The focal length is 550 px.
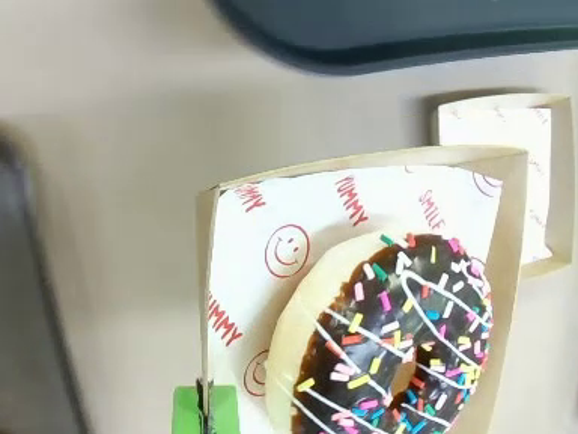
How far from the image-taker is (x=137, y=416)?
397 millimetres

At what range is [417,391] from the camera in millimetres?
179

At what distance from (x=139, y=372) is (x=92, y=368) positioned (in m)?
0.036

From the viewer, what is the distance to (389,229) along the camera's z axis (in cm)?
16.6

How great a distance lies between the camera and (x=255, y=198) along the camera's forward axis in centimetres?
14.1

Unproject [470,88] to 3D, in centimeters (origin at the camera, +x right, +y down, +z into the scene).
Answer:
(14.5, -10.2, 41.0)

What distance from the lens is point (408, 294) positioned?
163 mm

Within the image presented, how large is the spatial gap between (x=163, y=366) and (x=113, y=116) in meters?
0.188

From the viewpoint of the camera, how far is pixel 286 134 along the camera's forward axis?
382 millimetres

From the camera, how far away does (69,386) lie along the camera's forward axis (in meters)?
0.375

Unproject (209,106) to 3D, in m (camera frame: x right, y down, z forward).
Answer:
(-0.053, -0.076, 0.365)

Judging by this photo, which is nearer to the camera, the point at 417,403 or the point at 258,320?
the point at 258,320

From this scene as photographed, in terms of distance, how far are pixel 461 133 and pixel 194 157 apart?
20.4 centimetres

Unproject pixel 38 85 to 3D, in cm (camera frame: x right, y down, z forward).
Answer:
(-16.6, -9.1, 33.4)

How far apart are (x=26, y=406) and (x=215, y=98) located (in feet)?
0.899

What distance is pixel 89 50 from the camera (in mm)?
338

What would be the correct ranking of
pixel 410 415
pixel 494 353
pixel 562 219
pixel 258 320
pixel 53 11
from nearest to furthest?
pixel 258 320
pixel 410 415
pixel 494 353
pixel 53 11
pixel 562 219

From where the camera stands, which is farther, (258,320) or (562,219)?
(562,219)

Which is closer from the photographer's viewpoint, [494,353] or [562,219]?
[494,353]

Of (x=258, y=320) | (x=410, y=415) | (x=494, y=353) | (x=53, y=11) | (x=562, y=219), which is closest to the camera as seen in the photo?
(x=258, y=320)

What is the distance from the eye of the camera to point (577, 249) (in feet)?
1.549

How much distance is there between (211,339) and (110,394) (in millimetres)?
289

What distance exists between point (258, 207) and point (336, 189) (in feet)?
0.085
